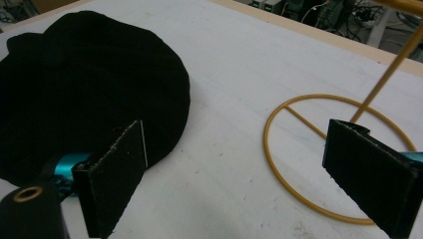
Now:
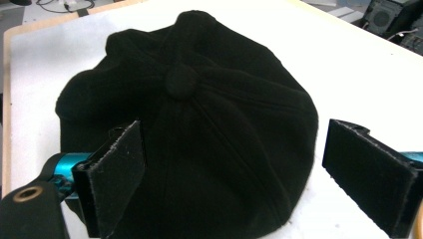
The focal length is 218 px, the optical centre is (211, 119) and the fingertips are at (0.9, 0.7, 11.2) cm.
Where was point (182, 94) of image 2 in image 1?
[55, 65]
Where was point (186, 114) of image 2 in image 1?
[64, 79]
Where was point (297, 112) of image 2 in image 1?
[164, 69]
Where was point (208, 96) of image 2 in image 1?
[78, 64]
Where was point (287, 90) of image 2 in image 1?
[153, 55]
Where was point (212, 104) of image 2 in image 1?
[83, 69]
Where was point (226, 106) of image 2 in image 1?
[96, 70]
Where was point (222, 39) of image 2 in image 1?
[111, 29]
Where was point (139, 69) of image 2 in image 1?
[22, 54]
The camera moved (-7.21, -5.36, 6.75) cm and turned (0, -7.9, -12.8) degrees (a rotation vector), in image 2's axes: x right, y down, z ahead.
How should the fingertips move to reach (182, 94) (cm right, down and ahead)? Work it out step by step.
In image 1: (55, 65)
Lens distortion: small
Corrected for the turn = (55, 65) rotated by (0, 7.9, 12.8) degrees = (110, 42)
Parallax in x = 110 - 182 = -72 px
Pixels from centre = 110 - 211 = -101 px
Depth = (focal length × move right - pixels from centre × move ahead) / parallax = (218 × (-7.21) - (-101) × 6.75) / (-72) = (-1571.78 - (-681.75)) / (-72) = -890.03 / (-72) = 12.4 cm
Right of the camera = (x - centre x) × depth / focal length = (182 - 211) × 12.4 / 218 = -1.6 cm
Down from the camera = (y - centre y) × depth / focal length = (94 - 119) × 12.4 / 218 = -1.4 cm
From the fingertips = (right, down, depth) - fingertips = (-1.6, -1.4, 12.4) - (0.9, 0.7, 11.2) = (-2.5, -2.1, 1.2) cm
Between the fingers? no
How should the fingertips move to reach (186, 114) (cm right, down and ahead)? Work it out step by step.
In image 1: (64, 79)
Lens distortion: small
Corrected for the turn = (64, 79) rotated by (0, 7.9, 12.8) degrees = (115, 56)
Parallax in x = 115 - 186 = -71 px
Pixels from centre = 115 - 211 = -96 px
Depth = (focal length × move right - pixels from centre × move ahead) / parallax = (218 × (-7.21) - (-96) × 6.75) / (-71) = (-1571.78 - (-648)) / (-71) = -923.78 / (-71) = 13.0 cm
Right of the camera = (x - centre x) × depth / focal length = (186 - 211) × 13.0 / 218 = -1.5 cm
Down from the camera = (y - centre y) × depth / focal length = (114 - 119) × 13.0 / 218 = -0.3 cm
From the fingertips = (right, down, depth) - fingertips = (-1.5, -0.3, 13.0) - (0.9, 0.7, 11.2) = (-2.4, -1.0, 1.8) cm
Between the fingers? no
